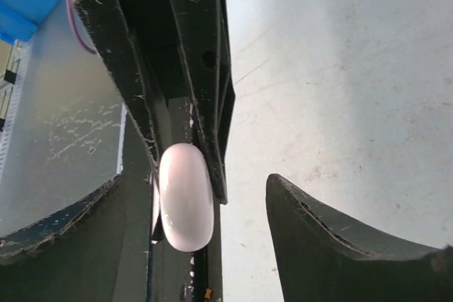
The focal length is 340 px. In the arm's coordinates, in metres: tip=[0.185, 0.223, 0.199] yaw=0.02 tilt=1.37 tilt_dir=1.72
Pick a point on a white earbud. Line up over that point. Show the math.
White earbud: at (184, 183)
Where the gripper would land: (318, 241)
Offset right in the image ≈ -0.012 m
Offset up in the image ≈ 0.004 m
Image right, in the arm's axes = (cos(yaw), sin(yaw)) = (cos(0.02), sin(0.02)) = (1.000, 0.020)
Image up, in the arm's axes = (-sin(yaw), cos(yaw)) = (-0.020, 1.000)
Move = offset right × image right + offset up × image up = -0.012 × (1.000, 0.020) + 0.004 × (-0.020, 1.000) = (-0.012, 0.004) m
Target = tip + move = (0.185, 0.223) + (-0.012, 0.004) = (0.173, 0.227) m
Length of the move = √((-0.012)² + 0.004²) = 0.013 m
Lined up before the move (within 0.02 m)? 0.013 < 0.02, so yes
